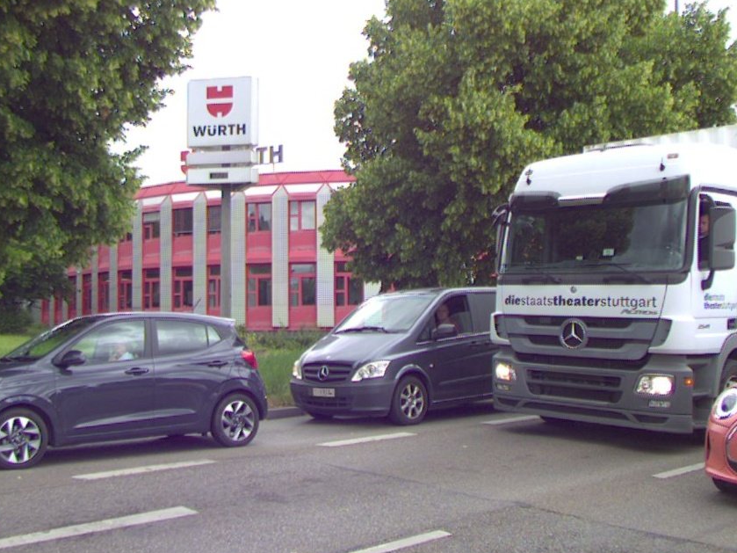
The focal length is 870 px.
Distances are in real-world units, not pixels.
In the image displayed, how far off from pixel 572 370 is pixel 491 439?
1.26m

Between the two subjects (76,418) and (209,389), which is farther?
(209,389)

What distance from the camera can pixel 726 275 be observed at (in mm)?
9916

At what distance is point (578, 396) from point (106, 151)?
712 centimetres

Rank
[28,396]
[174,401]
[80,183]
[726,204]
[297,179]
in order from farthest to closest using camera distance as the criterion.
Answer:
[297,179]
[80,183]
[726,204]
[174,401]
[28,396]

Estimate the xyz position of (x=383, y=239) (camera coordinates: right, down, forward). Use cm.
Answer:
(28, -77, 1934)

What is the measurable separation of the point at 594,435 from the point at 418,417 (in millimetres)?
2321

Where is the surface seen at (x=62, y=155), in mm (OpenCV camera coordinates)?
(-4278, -1643, 11829)

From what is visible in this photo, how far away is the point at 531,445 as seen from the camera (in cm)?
949

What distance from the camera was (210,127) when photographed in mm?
26671

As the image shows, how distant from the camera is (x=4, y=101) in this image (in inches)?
431

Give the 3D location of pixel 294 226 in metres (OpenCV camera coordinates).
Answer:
(-3.89, -2.48, 45.17)

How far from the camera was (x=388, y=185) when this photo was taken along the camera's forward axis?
19.5 m

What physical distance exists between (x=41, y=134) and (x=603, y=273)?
7562 millimetres

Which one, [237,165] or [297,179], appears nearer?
[237,165]

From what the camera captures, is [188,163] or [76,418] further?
[188,163]

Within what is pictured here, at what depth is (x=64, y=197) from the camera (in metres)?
12.6

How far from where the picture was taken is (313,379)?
467 inches

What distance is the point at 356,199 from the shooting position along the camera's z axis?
19507mm

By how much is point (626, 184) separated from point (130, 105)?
21.6 ft

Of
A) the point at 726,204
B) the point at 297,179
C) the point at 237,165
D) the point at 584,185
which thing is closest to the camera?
the point at 726,204

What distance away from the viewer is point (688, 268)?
31.1 ft

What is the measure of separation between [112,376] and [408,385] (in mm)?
4344
